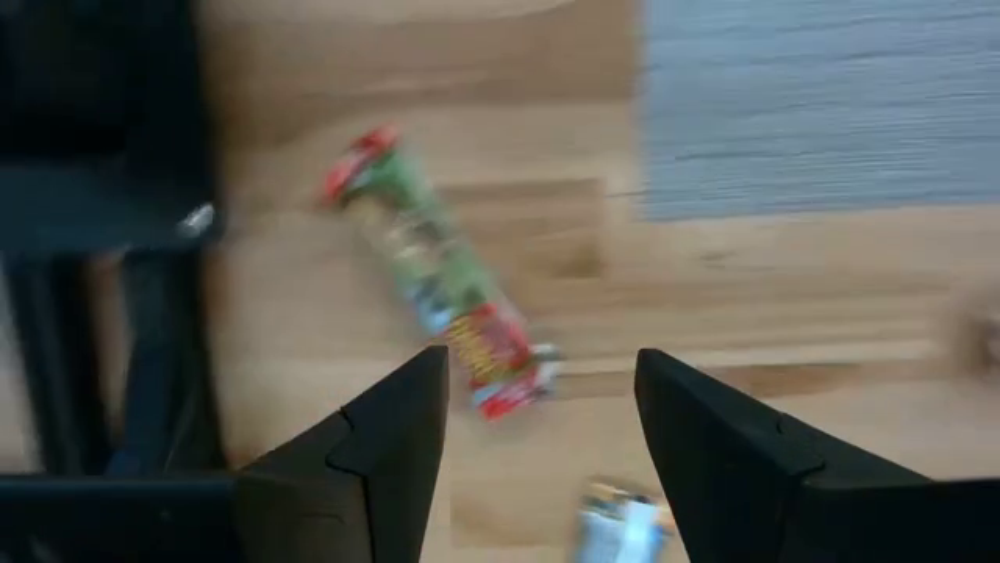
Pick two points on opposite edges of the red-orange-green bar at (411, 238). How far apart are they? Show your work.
Real span ≈ 13.6 cm
Edge pixels: (347, 151), (530, 400)
Apparent span = sqrt((530 - 347)^2 + (400 - 151)^2) = 309 px
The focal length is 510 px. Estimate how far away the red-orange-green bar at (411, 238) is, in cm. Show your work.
Depth = focal length * real span / apparent span = 510 * 13.6 / 309 = 22.4 cm
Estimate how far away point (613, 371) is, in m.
0.23
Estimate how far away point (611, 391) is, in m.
0.24
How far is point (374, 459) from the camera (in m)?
0.06
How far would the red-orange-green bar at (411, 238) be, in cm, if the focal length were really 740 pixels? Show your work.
Depth = focal length * real span / apparent span = 740 * 13.6 / 309 = 32.6 cm
